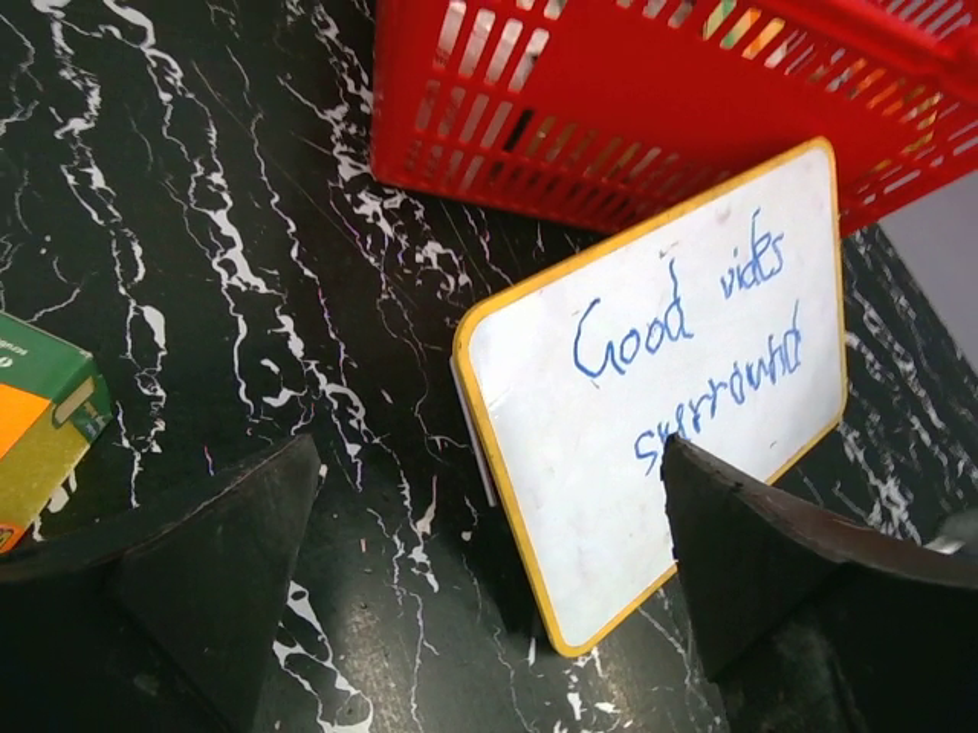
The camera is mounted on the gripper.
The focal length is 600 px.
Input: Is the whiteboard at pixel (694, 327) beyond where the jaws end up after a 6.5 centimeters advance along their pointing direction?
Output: Yes
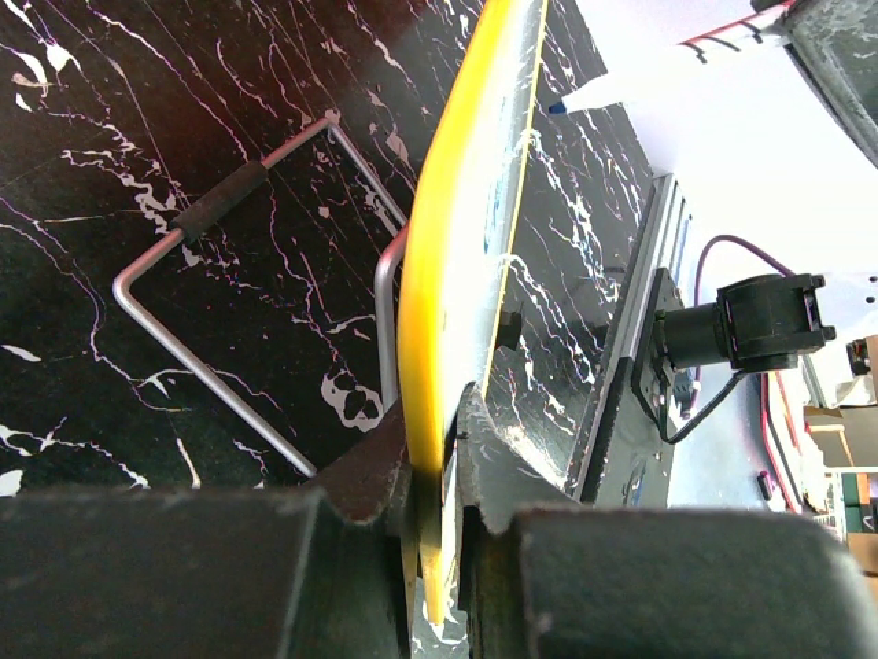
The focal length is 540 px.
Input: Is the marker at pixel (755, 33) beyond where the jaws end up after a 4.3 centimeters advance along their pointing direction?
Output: Yes
